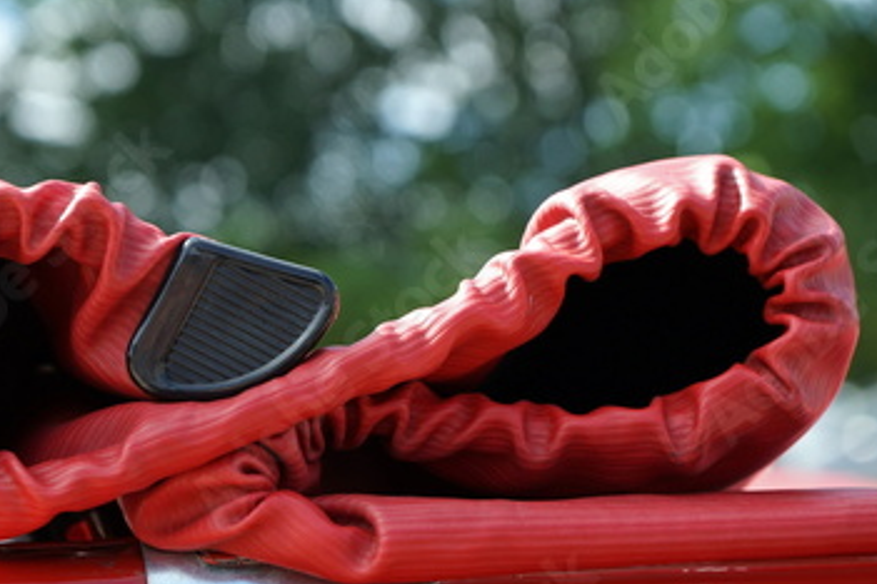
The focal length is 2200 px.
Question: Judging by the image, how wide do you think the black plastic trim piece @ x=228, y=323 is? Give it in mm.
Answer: 65 mm

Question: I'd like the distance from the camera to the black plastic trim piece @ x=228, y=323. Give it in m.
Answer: 0.65 m

